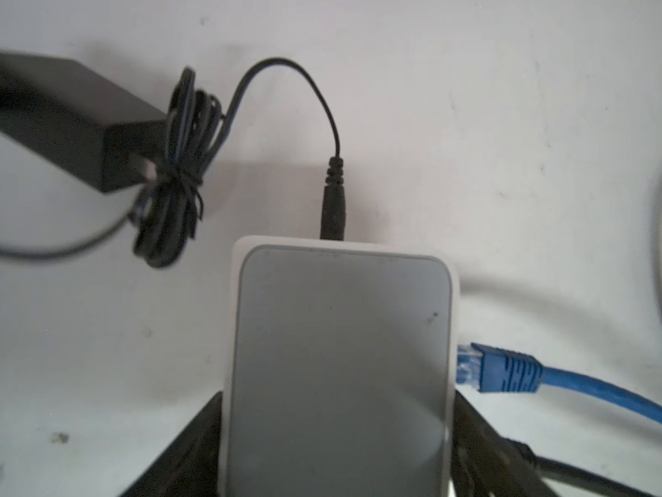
3D distance between the white switch @ (342, 327) and point (599, 365): 145 millimetres
the white switch @ (342, 327) depth estimate: 80 millimetres
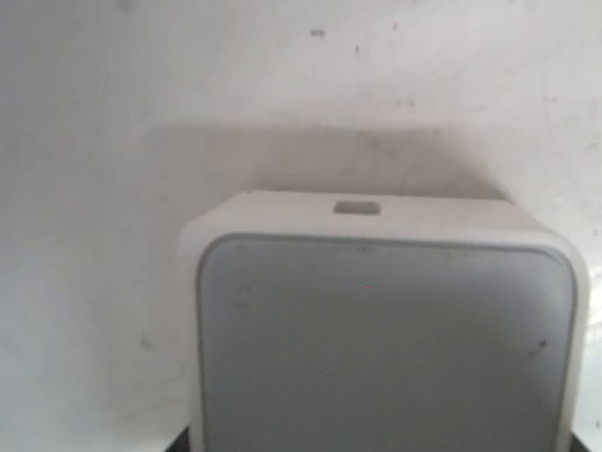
3D distance between point (223, 178) and point (570, 435): 85 millimetres
the counter @ (56, 95) depth estimate: 98 millimetres
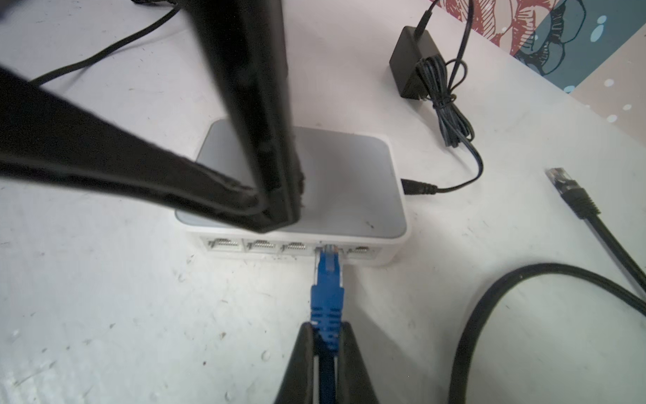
3D distance between point (481, 41) and the blue plug @ (328, 283): 384 millimetres
the blue plug @ (328, 283) depth estimate: 94 millimetres
